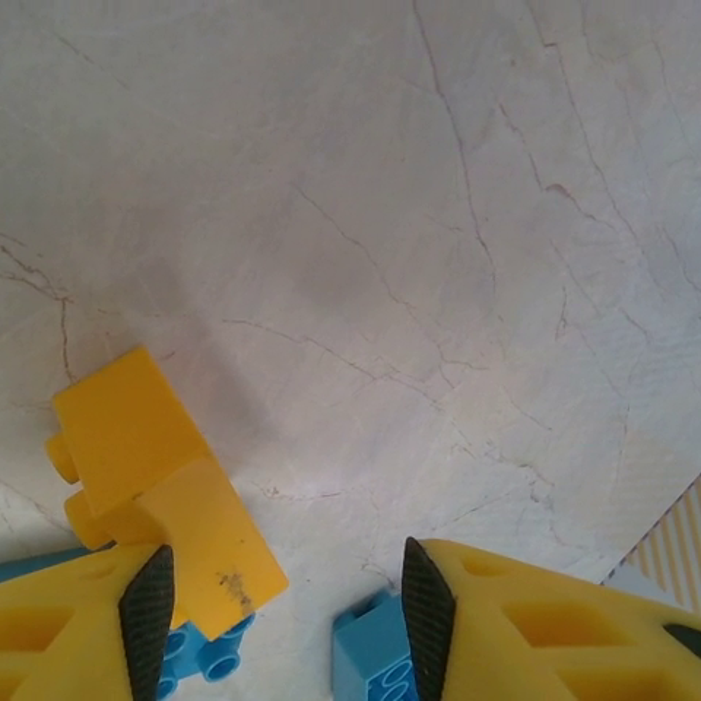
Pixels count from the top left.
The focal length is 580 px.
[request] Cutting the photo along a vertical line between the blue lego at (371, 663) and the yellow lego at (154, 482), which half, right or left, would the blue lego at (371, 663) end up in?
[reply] right
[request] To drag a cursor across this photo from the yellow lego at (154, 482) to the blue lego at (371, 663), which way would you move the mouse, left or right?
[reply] right
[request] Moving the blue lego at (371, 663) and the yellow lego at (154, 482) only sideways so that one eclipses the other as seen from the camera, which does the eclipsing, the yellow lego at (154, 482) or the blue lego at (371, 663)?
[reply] the yellow lego
